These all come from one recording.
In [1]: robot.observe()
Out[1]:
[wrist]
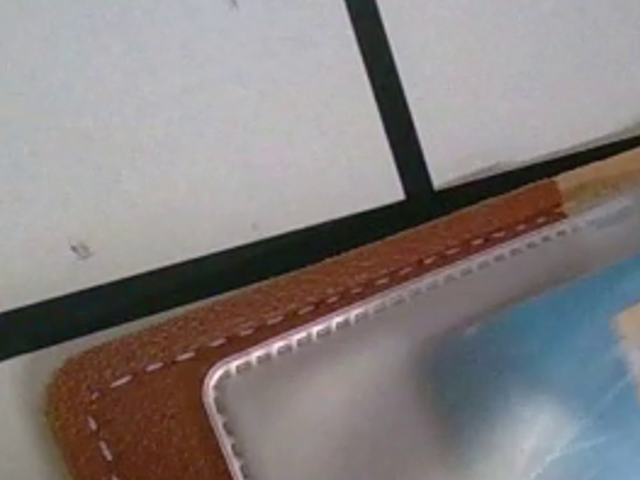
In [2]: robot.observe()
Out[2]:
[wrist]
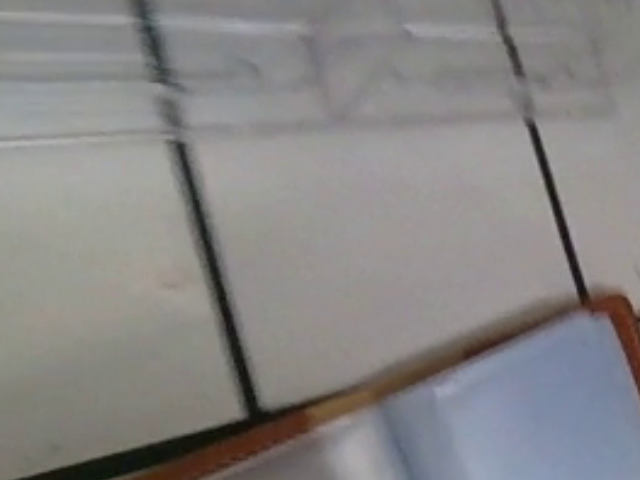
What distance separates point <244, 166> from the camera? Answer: 19.4 centimetres.
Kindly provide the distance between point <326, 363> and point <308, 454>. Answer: 2.2 centimetres.
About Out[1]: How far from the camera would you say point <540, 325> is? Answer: 9.9 centimetres.
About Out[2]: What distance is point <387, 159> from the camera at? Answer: 21.5 centimetres.
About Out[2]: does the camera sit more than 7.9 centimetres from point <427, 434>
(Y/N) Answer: Y.
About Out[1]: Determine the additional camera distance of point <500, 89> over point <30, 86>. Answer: 2.3 centimetres.
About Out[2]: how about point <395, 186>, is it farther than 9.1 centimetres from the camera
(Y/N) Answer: Y.
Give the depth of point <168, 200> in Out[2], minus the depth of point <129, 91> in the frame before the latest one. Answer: 9.0 centimetres.
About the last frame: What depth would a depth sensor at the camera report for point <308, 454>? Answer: 17.3 centimetres.
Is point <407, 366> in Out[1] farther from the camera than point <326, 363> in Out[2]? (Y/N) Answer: N.
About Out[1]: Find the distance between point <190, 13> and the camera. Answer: 9.7 centimetres.
